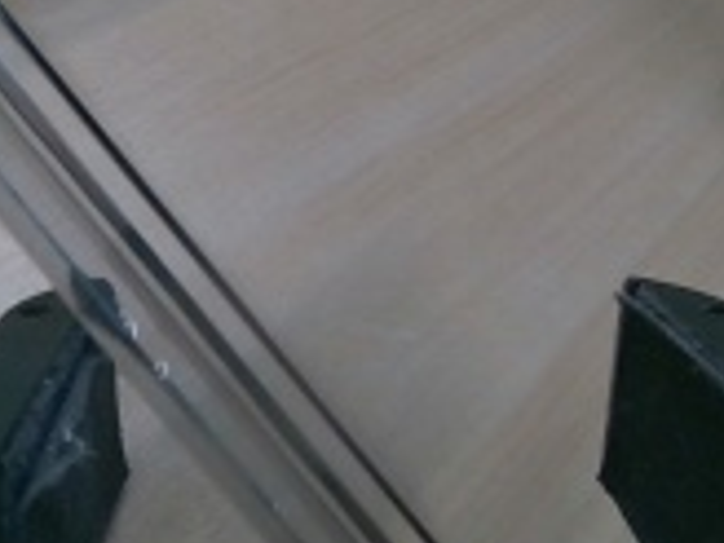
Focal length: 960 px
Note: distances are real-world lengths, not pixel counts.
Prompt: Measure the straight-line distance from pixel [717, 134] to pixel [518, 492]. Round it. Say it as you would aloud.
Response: Nine centimetres

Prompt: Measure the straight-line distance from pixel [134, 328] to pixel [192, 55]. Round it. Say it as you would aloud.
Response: Five centimetres

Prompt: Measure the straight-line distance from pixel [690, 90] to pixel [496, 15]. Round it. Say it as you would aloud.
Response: Four centimetres

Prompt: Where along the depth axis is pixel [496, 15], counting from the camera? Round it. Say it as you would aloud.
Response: Seventeen centimetres

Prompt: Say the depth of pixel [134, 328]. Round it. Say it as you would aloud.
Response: Eleven centimetres

